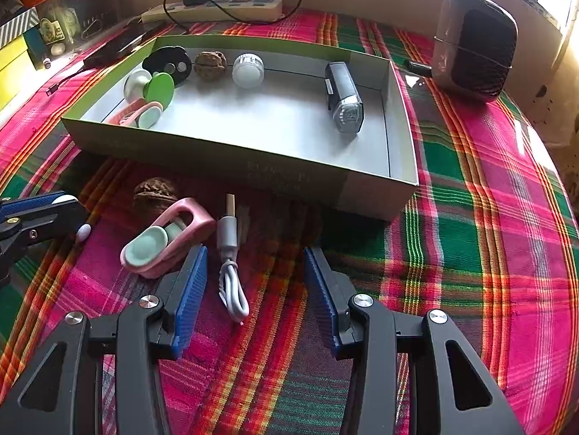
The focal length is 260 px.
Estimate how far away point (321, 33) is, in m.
0.328
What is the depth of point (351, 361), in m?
0.094
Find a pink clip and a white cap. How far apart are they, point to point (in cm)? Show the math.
Pink clip: at (165, 240), depth ≈ 11.2 cm
White cap: at (248, 70), depth ≈ 20.4 cm
Offset in the image plane ≈ 12.6 cm
Depth offset = 20.4 − 11.2 = 9.2 cm
Total distance = √(offset in the image plane² + depth offset²) = √(12.6² + 9.2²) = 15.6 cm
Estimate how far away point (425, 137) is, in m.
0.183
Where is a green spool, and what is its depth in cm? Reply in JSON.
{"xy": [153, 89], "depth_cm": 18.7}
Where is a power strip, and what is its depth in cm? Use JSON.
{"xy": [212, 11], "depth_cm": 36.3}
